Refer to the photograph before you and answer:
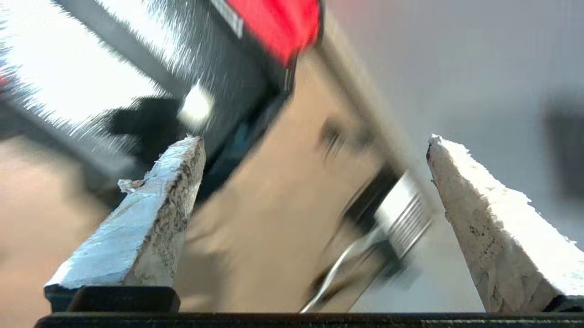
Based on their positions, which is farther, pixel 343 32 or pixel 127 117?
pixel 343 32

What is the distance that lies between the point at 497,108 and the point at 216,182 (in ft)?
1.077

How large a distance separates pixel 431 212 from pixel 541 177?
0.319 m

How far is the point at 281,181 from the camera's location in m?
0.540

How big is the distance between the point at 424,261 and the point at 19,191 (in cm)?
74.6

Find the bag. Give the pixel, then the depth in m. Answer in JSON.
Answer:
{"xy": [246, 91], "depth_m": 0.308}

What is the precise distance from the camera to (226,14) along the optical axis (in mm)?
278

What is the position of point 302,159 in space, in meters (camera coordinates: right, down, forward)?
(0.016, -0.013, 0.553)

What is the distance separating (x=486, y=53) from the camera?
295 mm

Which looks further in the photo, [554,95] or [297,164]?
[297,164]

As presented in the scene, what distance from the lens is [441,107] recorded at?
395 mm

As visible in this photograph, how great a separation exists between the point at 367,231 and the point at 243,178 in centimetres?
30.2

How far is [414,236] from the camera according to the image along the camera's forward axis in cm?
72.5

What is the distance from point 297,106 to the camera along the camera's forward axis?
0.522 metres

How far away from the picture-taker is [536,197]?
1.286ft

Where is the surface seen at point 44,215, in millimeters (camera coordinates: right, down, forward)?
(-317, 62, 371)

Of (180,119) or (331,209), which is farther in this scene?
(331,209)

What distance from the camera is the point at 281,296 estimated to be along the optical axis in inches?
23.53
